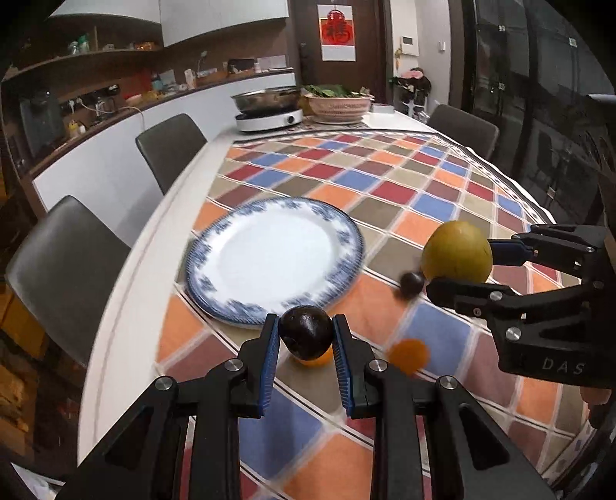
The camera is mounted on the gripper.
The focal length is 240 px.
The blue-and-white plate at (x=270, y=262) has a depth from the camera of 276 mm.
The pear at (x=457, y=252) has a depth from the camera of 121 mm.
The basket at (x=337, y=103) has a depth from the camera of 636 mm.
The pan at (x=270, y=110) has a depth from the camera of 675 mm.
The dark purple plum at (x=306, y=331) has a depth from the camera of 107 mm.
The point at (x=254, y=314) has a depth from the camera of 216 mm.
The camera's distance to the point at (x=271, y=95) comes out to 620 mm.
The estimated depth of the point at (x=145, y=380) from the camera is 176 mm.
